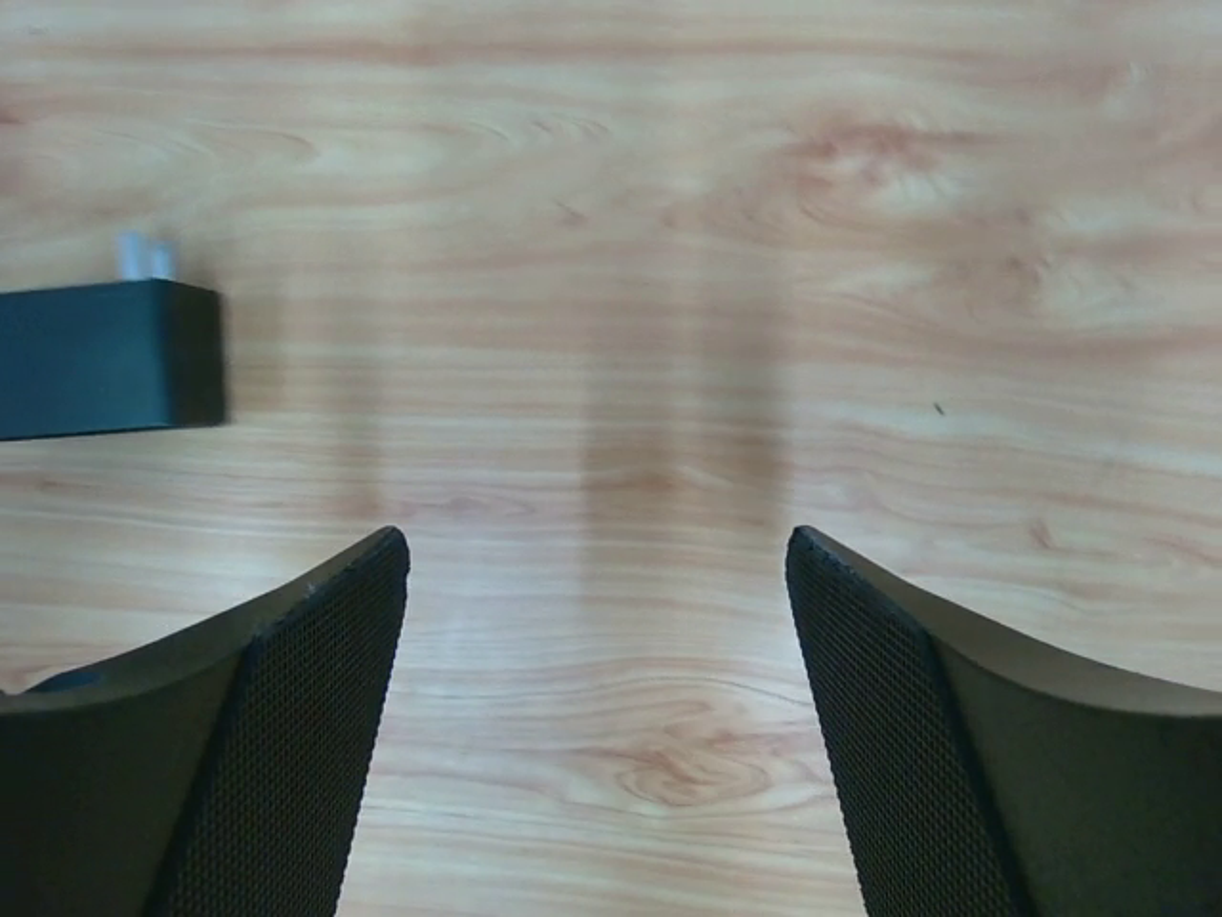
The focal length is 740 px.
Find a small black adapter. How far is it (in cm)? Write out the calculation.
Position in the image: (104, 358)
Edges: (104, 283), (115, 430)
Size in the image = √((115 − 104)² + (430 − 283)²) = 147 px
Real size ≈ 4.2 cm
Distance = focal length × real size ÷ size in the image = 740 × 4.2 ÷ 147 = 21.1 cm
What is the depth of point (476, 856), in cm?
23.5
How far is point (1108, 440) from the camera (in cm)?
21.3
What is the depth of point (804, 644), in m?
0.142
